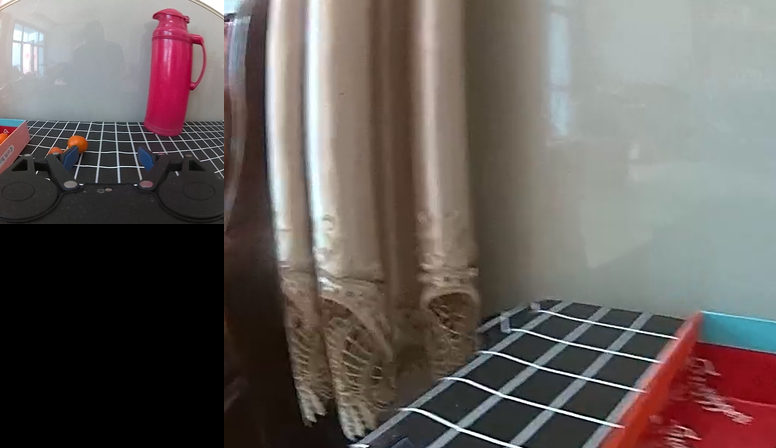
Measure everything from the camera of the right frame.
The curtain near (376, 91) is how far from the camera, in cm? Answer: 53.0 centimeters
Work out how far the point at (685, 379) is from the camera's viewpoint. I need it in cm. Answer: 30.3 centimeters
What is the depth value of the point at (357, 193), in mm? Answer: 522 millimeters
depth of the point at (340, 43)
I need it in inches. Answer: 19.3 inches
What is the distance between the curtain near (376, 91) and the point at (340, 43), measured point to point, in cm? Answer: 6.4 centimeters
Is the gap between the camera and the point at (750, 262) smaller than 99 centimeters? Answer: yes
